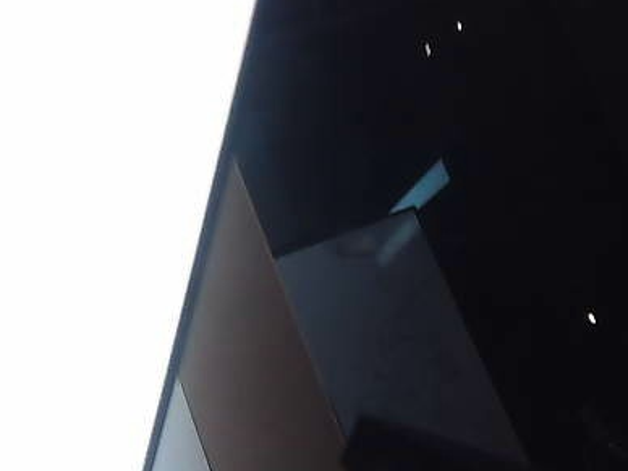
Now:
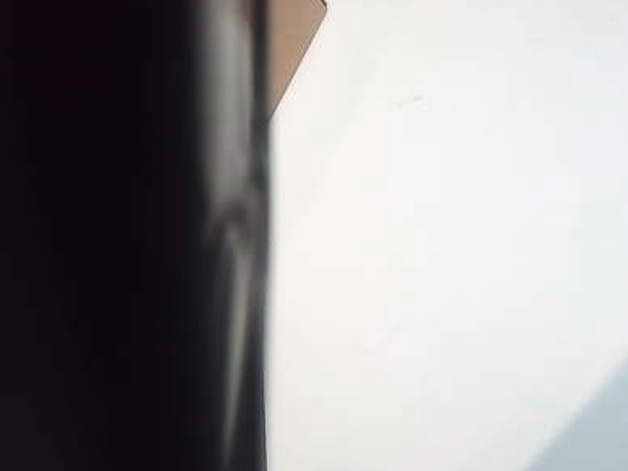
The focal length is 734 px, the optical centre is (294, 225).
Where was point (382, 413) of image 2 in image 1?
out of view
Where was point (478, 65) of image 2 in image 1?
[40, 106]
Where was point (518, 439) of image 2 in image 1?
out of view
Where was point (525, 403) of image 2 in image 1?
out of view
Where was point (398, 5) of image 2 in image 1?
out of view
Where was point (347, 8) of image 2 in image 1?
out of view
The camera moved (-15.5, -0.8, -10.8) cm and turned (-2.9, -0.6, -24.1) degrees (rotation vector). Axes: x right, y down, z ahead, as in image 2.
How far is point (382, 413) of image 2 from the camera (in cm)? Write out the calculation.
In image 1: out of view, so can't triangulate
Depth: about 30.6 cm
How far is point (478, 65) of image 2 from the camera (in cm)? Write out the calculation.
In image 1: (40, 106)
Lens distortion: small
Corrected for the turn = (40, 106) rotated by (2.9, 0.6, 24.1) degrees = (124, -24)
Parallax in x = 124 - 478 = -354 px
Pixels from centre = 124 - 294 = -170 px
Depth = (focal length * move right - pixels from centre * move ahead) / parallax = (734 * (-15.5) - (-170) * (-10.8)) / (-354) = (-11377 - 1836) / (-354) = -13213 / (-354) = 37.3 cm
